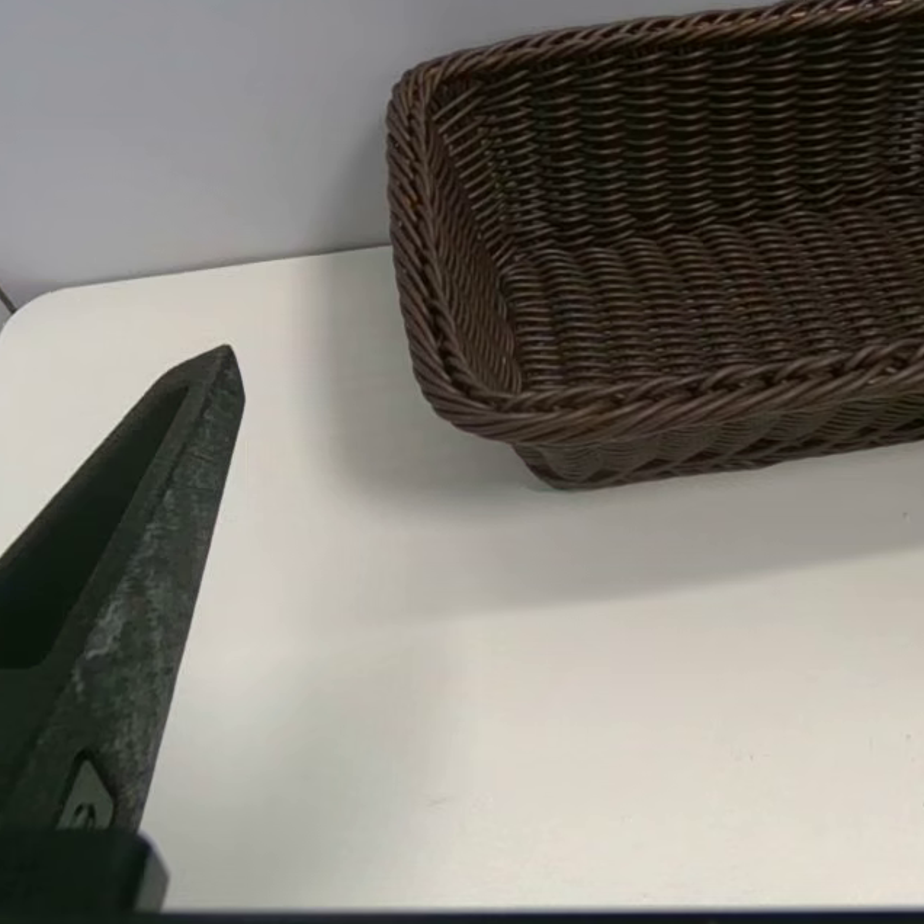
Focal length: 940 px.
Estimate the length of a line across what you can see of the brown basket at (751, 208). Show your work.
Real span ≈ 19.0 cm
Opposite edges: (817, 0), (878, 445)
Apparent span = sqrt((878 - 817)^2 + (445 - 0)^2) = 449 px
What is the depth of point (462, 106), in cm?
40.0
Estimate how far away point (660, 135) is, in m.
0.42
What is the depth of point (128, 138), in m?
0.42
